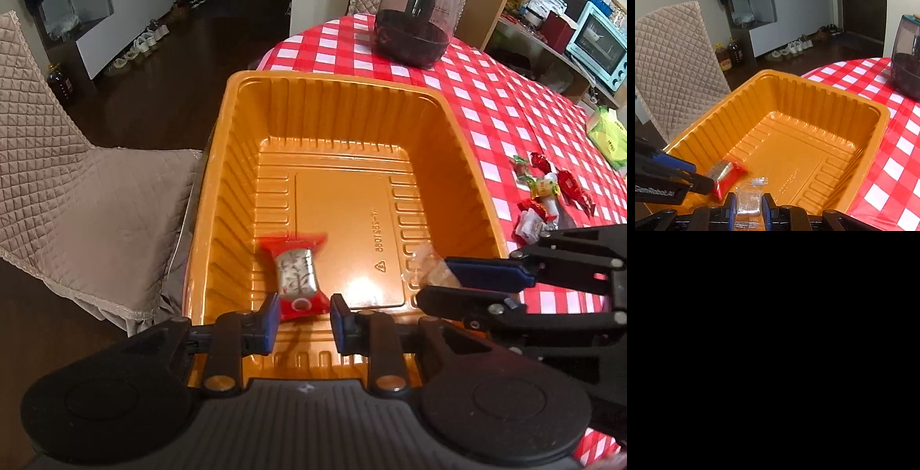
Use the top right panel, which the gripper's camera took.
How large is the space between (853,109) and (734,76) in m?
1.91

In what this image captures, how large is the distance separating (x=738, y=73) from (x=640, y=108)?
106.4 centimetres

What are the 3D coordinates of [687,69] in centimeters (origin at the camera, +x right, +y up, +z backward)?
(-40.7, 22.9, -85.3)

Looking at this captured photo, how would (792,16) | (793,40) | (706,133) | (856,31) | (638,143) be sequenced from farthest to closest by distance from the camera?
1. (856,31)
2. (793,40)
3. (792,16)
4. (706,133)
5. (638,143)

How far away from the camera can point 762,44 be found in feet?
6.97

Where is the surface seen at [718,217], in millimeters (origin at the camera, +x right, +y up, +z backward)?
(-28, -49, -85)

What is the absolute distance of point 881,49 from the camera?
2.38 m

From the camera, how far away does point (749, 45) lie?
2062 millimetres

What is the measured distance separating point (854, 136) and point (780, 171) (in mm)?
120

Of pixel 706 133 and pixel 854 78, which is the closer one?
pixel 706 133

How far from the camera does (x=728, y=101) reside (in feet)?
0.94

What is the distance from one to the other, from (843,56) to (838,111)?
7.146ft

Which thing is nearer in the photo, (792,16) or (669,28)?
(669,28)

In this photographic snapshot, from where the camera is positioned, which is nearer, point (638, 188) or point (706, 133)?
point (638, 188)

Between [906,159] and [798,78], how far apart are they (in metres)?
0.21

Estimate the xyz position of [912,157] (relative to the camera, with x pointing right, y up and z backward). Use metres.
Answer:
(0.212, -0.053, -0.256)

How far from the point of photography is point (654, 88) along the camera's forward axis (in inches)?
29.78

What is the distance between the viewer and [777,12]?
2.06 m

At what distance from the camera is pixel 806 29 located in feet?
8.34

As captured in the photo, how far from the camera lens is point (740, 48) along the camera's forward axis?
2.16 meters

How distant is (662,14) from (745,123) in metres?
0.74

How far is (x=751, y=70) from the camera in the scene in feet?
6.97

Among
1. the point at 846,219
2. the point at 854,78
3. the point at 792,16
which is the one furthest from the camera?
the point at 792,16
